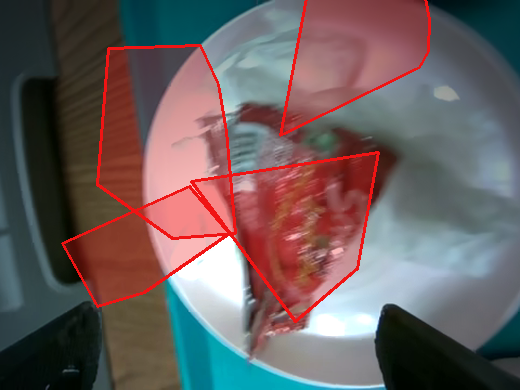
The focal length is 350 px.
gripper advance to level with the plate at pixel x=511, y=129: 6.4 cm
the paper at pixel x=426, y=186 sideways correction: 8.4 cm to the right
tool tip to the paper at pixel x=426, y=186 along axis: 7.3 cm
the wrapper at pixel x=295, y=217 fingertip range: 4.5 cm
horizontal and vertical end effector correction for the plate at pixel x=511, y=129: 10.7 cm to the right; 3.7 cm up
